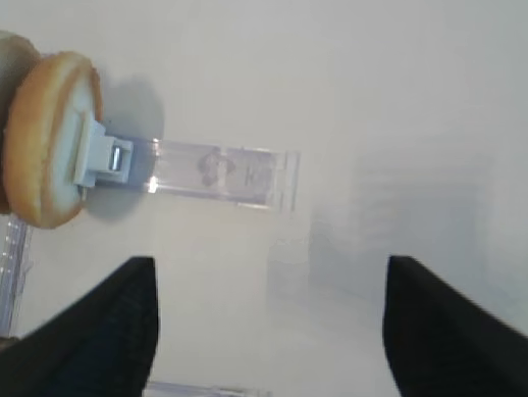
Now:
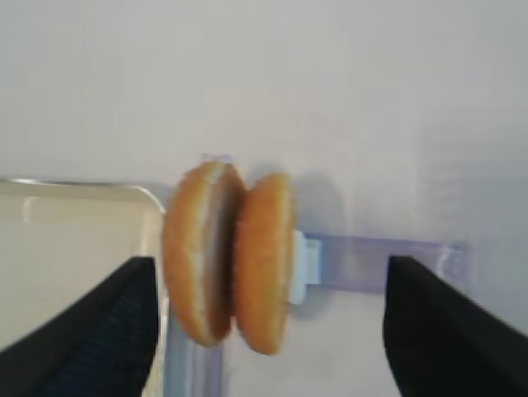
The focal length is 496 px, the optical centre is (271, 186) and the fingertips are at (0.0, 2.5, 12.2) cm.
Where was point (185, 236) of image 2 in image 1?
out of view
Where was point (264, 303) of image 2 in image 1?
[24, 161]
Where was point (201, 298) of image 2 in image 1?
out of view
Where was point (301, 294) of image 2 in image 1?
[84, 174]
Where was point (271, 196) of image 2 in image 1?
[53, 62]
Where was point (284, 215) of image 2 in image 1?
[60, 79]
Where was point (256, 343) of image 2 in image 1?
[18, 207]
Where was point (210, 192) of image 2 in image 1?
out of view
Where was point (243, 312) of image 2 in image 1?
[6, 174]
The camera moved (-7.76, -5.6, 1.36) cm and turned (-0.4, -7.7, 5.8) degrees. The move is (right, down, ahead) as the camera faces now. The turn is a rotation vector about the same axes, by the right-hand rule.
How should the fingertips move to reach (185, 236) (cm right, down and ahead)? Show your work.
In image 1: out of view, so can't triangulate
Depth ~ 21.9 cm
Right of the camera = (x - centre x) * depth / focal length = (185 - 271) * 21.9 / 496 = -3.8 cm
Down from the camera = (y - centre y) * depth / focal length = (236 - 186) * 21.9 / 496 = 2.2 cm
Offset = (right, down, depth) - fingertips = (-3.8, 2.2, 21.9) - (0.0, 2.5, 12.2) = (-3.8, -0.3, 9.7) cm
Is that point where the fingertips would close? no
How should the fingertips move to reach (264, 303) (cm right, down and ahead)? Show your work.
In image 1: (24, 161)
Lens distortion: small
Without the rotation = (24, 161) rotated by (0.4, 7.7, -5.8) degrees = (101, 179)
Disparity in x = 101 - 264 = -163 px
Pixels from centre = 101 - 271 = -170 px
Depth = (focal length * move right - pixels from centre * move ahead) / disparity = (496 * (-7.76) - (-170) * 1.36) / (-163) = (-3848.96 - (-231.2)) / (-163) = -3617.76 / (-163) = 22.2 cm
Right of the camera = (x - centre x) * depth / focal length = (264 - 271) * 22.2 / 496 = -0.3 cm
Down from the camera = (y - centre y) * depth / focal length = (303 - 186) * 22.2 / 496 = 5.2 cm
Offset = (right, down, depth) - fingertips = (-0.3, 5.2, 22.2) - (0.0, 2.5, 12.2) = (-0.3, 2.7, 10.0) cm
Is that point where the fingertips would close? no
